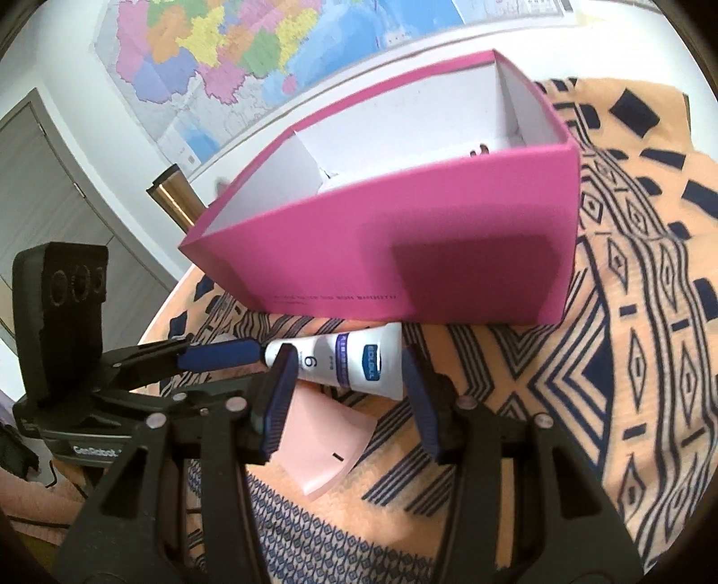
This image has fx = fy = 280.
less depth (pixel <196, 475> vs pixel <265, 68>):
pixel <196, 475>
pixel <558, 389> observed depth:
3.9 inches
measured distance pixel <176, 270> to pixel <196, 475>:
54.8 inches
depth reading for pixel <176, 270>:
50.4 inches
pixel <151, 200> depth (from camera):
33.4 inches
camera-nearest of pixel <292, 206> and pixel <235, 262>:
pixel <292, 206>
